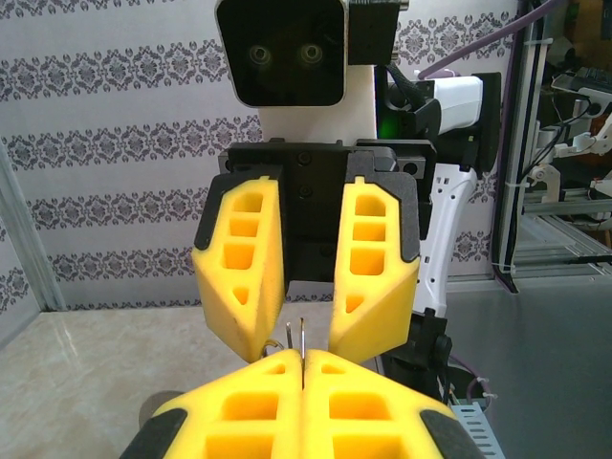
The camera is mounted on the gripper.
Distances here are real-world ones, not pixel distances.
For the log: distance between the spot at pixel <191, 64> and the spot at pixel <512, 426>? A rough figure will do.
about 30 inches

Which is nearer to the camera, would you say: the spot at pixel <349, 310> or the spot at pixel <388, 194>?
the spot at pixel <349, 310>

distance from camera to the spot at pixel <306, 394>? A rough figure will do.
about 3 inches

What's the camera's distance to the spot at pixel <516, 175>? A rough figure will do.
about 27 inches

How far is the spot at pixel <512, 426> beyond the spot at pixel <386, 188> as seen from the camera? A rough figure will do.
about 14 inches

How far back from the lens is the spot at pixel <191, 64>? A rough figure will do.
about 27 inches

